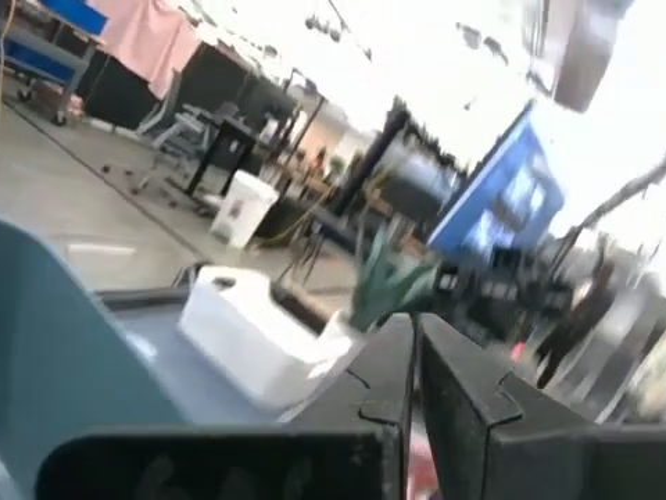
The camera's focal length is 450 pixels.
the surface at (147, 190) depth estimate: 4.3 m
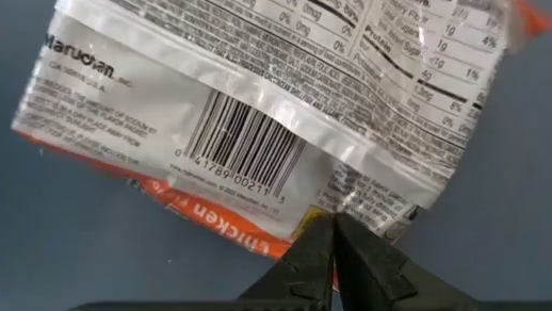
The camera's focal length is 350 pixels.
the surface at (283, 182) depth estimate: 0.1 m
